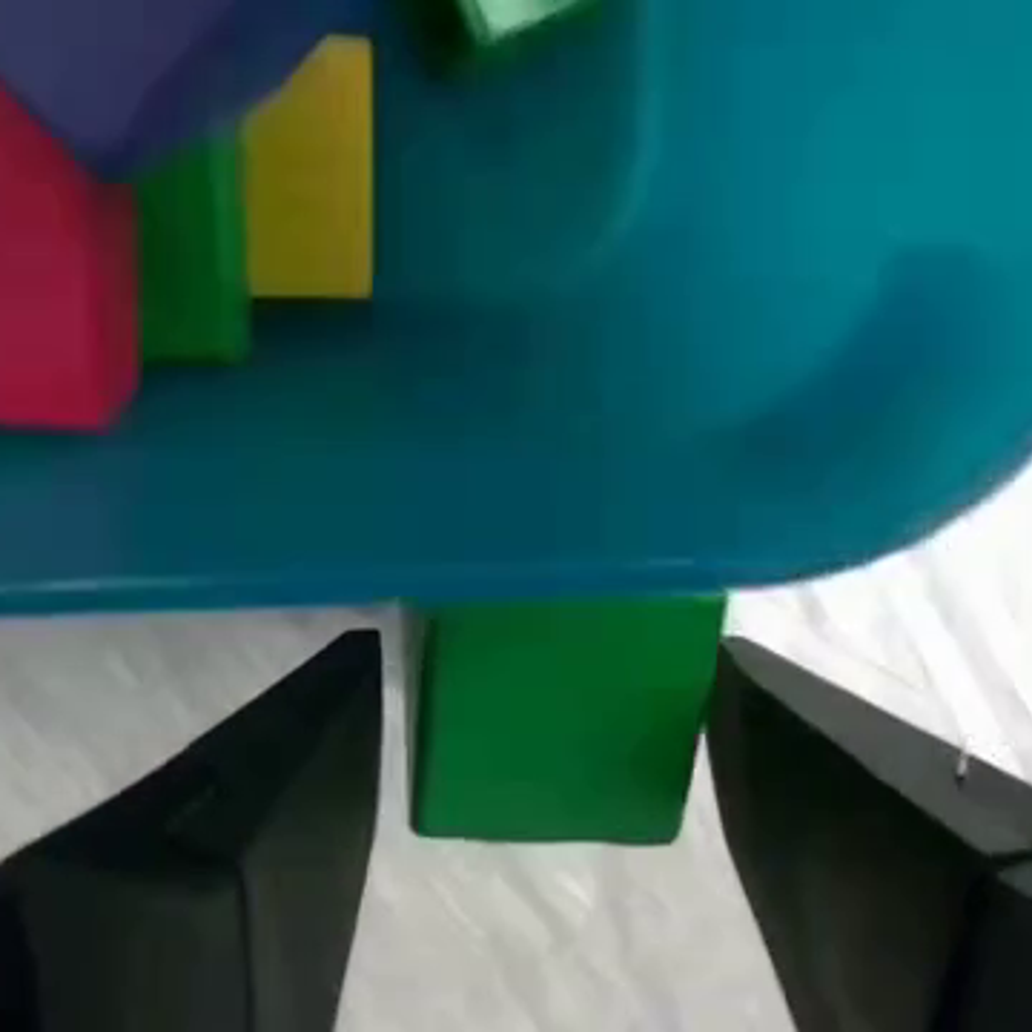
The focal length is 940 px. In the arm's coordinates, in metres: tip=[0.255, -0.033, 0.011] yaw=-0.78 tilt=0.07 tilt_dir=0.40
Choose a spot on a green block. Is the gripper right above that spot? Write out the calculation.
Green block: at (569, 715)
Where the gripper would land: (550, 677)
Gap right in the image ≈ 0.001 m
Gap up in the image ≈ 0.002 m
Image right, in the arm's axes = (cos(yaw), sin(yaw)) = (cos(-0.78), sin(-0.78)) = (0.711, -0.703)
Image up, in the arm's axes = (-sin(yaw), cos(yaw)) = (0.703, 0.711)
Move = gap right × image right + gap up × image up = 0.001 × (0.711, -0.703) + 0.002 × (0.703, 0.711) = (0.002, 0.001) m
Goal = tip + move = (0.255, -0.033) + (0.002, 0.001) = (0.257, -0.032) m
Distance to move = √(0.002² + 0.001²) = 0.002 m
Lined up (within 0.02 m)? 0.002 < 0.02, so yes
